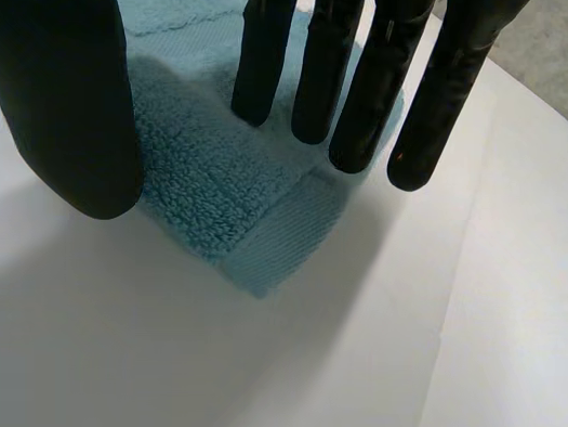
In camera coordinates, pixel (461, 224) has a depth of 23 cm.
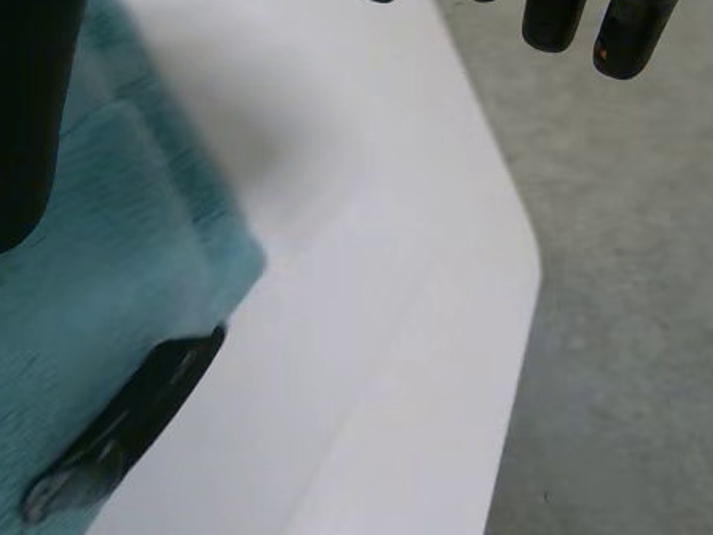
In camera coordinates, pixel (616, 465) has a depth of 70 cm.
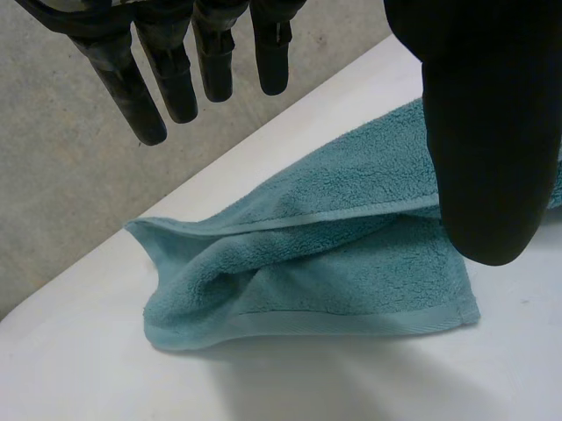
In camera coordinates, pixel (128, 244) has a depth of 52 cm.
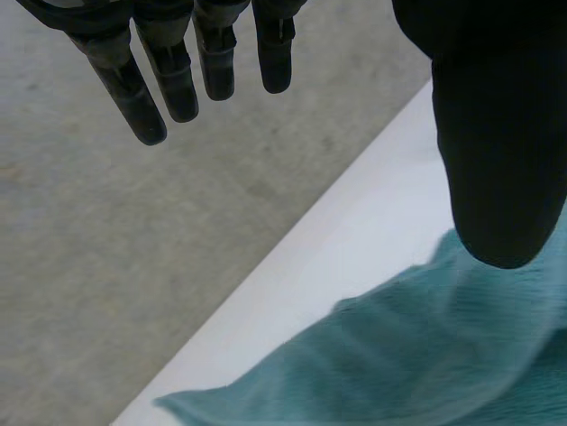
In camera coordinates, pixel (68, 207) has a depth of 59 cm.
